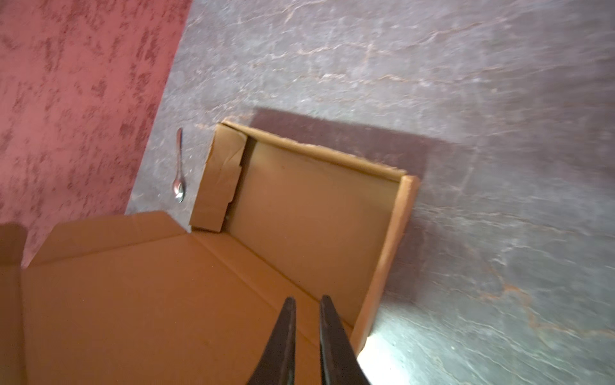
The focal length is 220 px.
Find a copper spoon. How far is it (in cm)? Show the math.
Position in the image: (178, 169)
Edges: (179, 128), (179, 202)
Span in the image = 202 − 128 = 74 px
Real span ≈ 16.6 cm
Depth = focal length × real span / span in the image = 220 × 16.6 / 74 = 49.4 cm
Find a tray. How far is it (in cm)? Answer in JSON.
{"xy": [308, 216], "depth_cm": 28.1}
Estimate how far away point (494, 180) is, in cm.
18.5
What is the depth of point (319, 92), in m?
0.298
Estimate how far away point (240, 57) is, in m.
0.410
